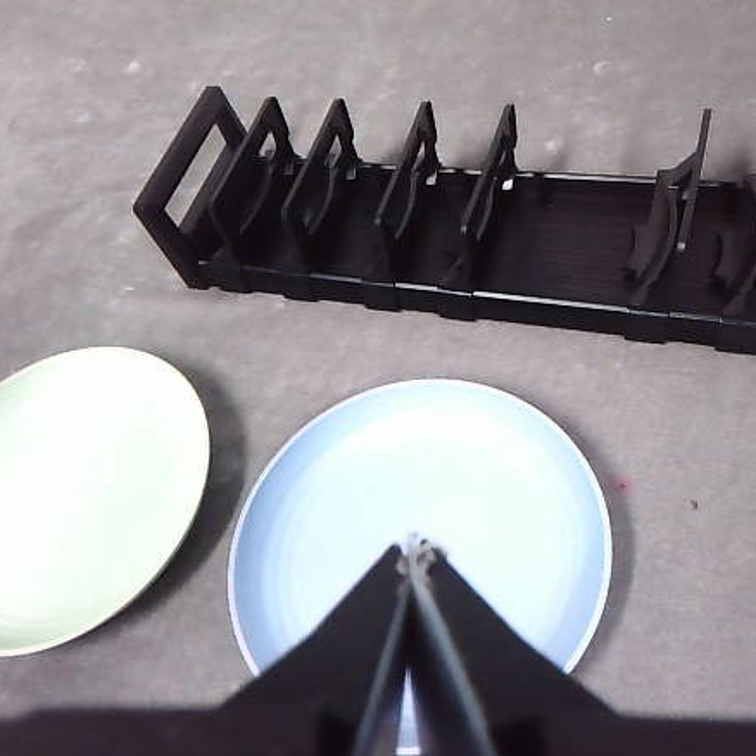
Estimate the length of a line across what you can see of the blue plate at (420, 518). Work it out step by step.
Physical size: about 20.1 cm
Edge pixels: (236, 527), (609, 525)
Size in the image = sqrt((609 - 236)^2 + (527 - 525)^2) = 373 px
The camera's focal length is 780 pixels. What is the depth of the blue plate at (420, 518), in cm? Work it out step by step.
Distance = focal length * physical size / size in the image = 780 * 20.1 / 373 = 42.0 cm
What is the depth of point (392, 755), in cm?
11.0
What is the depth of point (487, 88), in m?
0.604
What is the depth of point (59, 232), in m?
0.621
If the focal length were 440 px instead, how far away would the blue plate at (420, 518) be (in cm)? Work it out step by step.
Distance = focal length * physical size / size in the image = 440 * 20.1 / 373 = 23.7 cm
